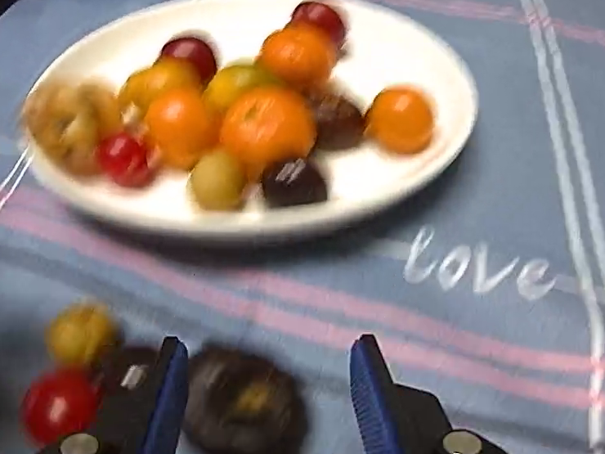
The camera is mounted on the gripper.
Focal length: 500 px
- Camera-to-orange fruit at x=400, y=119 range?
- about 24 cm
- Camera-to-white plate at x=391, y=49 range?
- about 31 cm
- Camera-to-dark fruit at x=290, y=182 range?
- about 21 cm
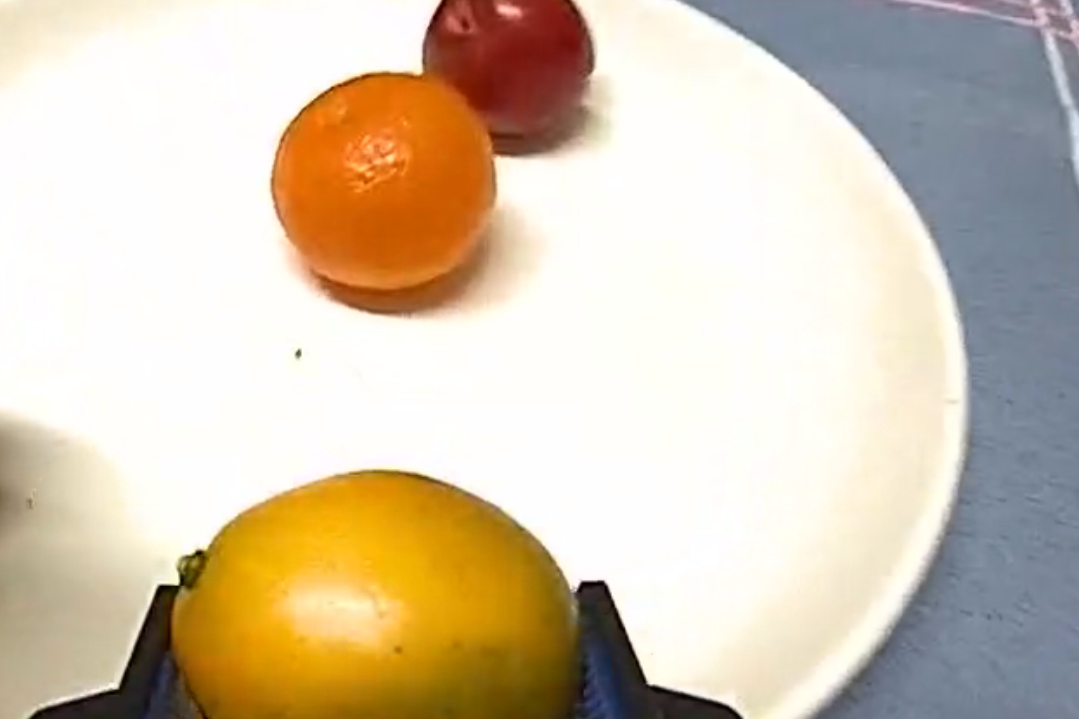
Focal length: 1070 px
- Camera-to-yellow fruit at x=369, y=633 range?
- about 9 cm
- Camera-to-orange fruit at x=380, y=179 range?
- about 20 cm
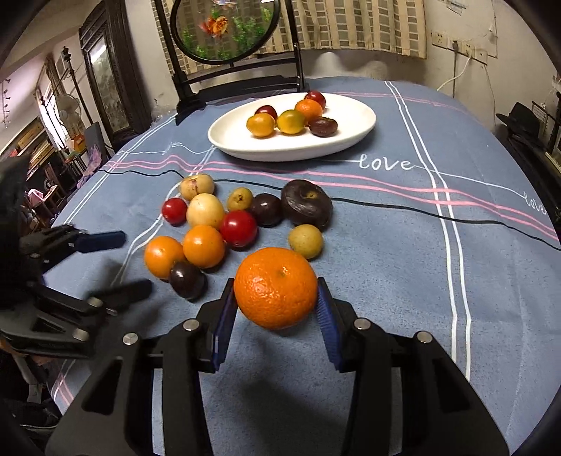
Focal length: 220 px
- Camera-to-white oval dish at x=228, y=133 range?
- about 33 cm
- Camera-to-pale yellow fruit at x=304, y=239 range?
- about 15 cm
